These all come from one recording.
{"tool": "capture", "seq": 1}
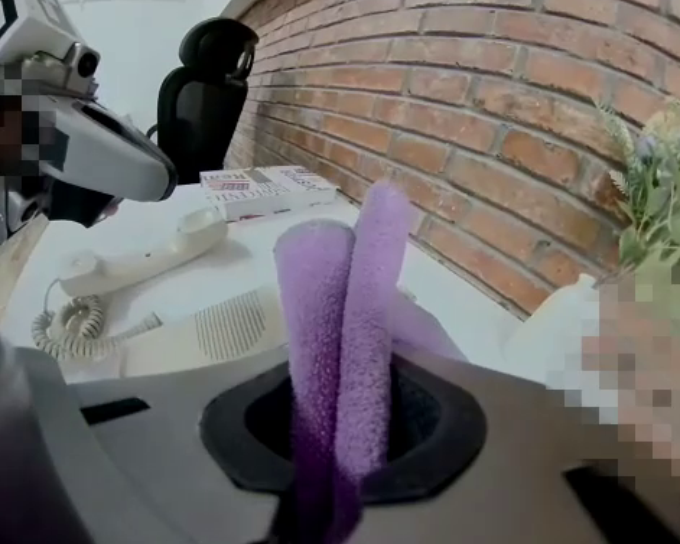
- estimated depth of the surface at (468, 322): 26.1 cm.
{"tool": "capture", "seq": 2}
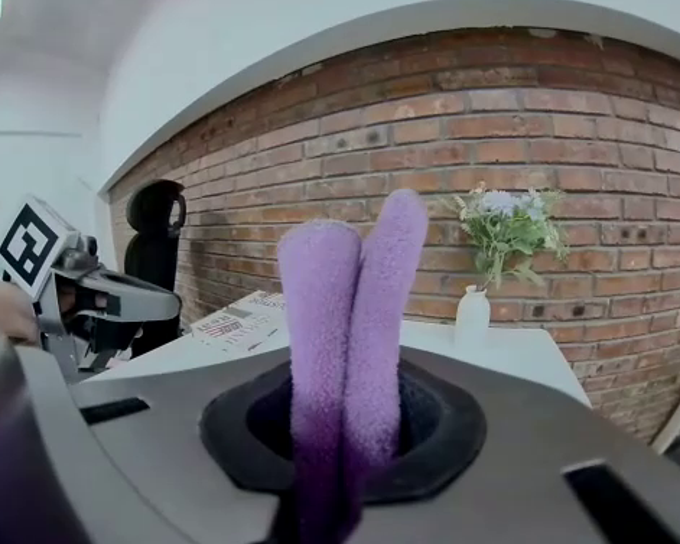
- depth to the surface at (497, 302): 43.7 cm.
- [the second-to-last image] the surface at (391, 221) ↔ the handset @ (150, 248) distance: 27.7 cm.
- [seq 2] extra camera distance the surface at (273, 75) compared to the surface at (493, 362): 10.7 cm.
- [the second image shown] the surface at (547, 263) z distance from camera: 36.4 cm.
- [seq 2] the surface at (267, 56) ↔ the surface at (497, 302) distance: 81.0 cm.
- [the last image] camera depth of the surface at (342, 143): 48.8 cm.
